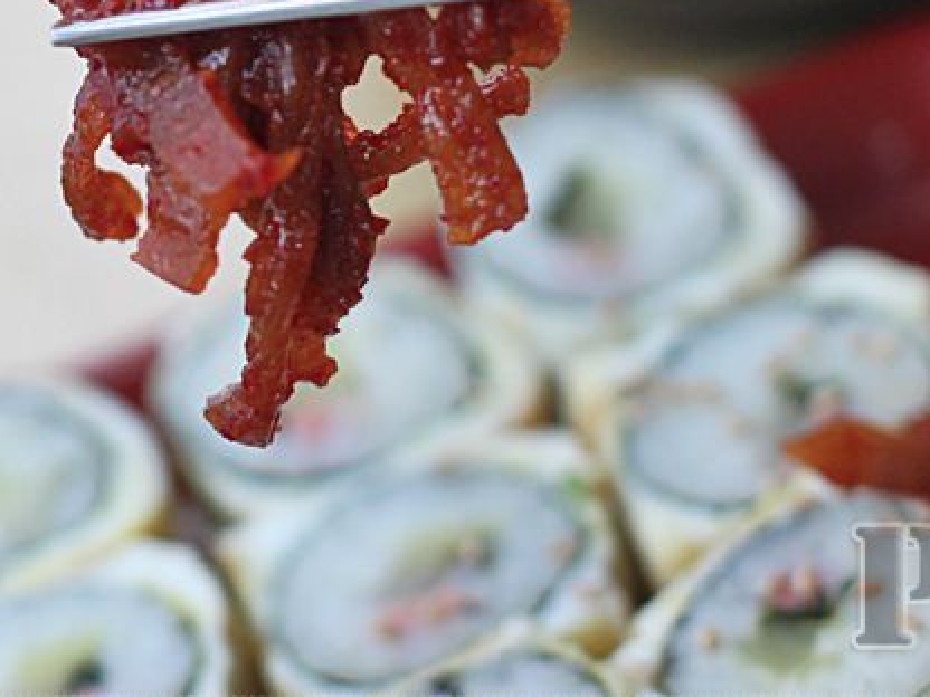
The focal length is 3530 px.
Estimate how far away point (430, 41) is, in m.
0.33
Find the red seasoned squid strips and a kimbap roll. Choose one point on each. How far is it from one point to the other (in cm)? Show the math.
Red seasoned squid strips: at (276, 77), depth ≈ 33.0 cm
Kimbap roll: at (363, 403), depth ≈ 44.0 cm
Gap across the image ≈ 4.5 cm
Depth gap = 44.0 − 33.0 = 11.0 cm
Total distance = √(gap across the image² + depth gap²) = √(4.5² + 11.0²) = 11.9 cm
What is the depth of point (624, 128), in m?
0.47
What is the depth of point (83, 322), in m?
0.50
